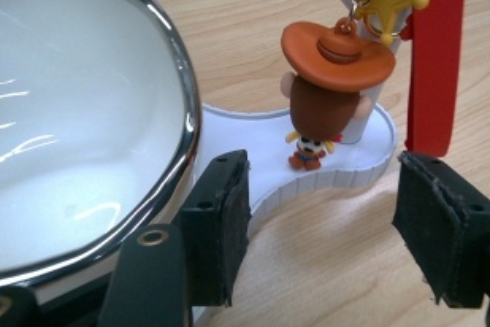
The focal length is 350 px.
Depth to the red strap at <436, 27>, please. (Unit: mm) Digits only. 115
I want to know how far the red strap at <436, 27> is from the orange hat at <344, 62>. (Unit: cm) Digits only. 3.2
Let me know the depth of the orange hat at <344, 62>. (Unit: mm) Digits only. 119
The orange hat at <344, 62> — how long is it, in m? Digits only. 0.039
